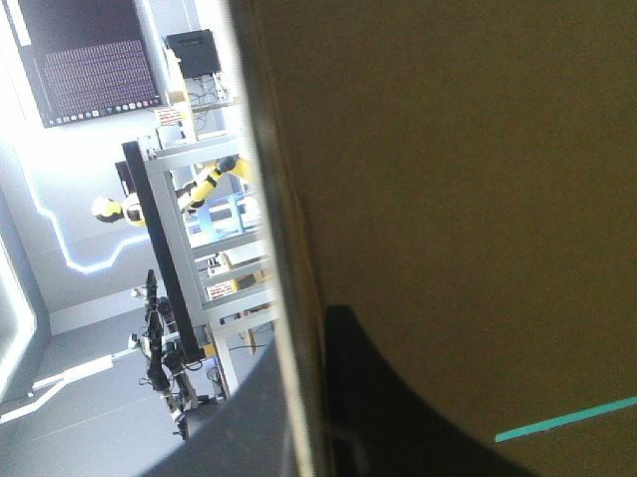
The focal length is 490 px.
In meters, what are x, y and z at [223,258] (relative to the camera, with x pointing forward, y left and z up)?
(3.458, 0.667, -0.142)

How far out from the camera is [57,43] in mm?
4480

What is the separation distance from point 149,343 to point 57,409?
1.715 m

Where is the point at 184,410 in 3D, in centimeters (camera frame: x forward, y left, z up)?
(339.6, 90.2, -115.5)

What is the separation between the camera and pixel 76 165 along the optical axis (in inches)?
190.36

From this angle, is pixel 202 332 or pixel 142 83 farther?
pixel 142 83

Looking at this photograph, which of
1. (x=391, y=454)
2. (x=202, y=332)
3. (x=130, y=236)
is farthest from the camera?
(x=130, y=236)

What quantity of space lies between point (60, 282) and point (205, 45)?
2.806 metres

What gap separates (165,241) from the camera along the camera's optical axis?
294.9 centimetres

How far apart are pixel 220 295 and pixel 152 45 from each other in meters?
2.832

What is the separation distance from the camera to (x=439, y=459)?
6.2cm

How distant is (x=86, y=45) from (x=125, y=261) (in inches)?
85.84

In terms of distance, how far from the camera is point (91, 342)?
4.970 m

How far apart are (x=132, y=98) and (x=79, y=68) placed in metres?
0.520

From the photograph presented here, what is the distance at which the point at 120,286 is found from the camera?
17.470 ft

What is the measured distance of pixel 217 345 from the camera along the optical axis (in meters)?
3.373

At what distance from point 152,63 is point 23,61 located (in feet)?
3.636

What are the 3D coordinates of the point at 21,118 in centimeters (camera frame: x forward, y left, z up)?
(456.6, 275.8, 112.2)

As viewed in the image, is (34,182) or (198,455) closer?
(198,455)

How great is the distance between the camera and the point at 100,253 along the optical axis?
513.5 centimetres

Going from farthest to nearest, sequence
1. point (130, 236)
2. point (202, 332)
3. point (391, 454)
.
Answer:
point (130, 236) → point (202, 332) → point (391, 454)

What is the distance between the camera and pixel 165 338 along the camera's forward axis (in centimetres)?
342.5

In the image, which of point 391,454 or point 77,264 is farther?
point 77,264
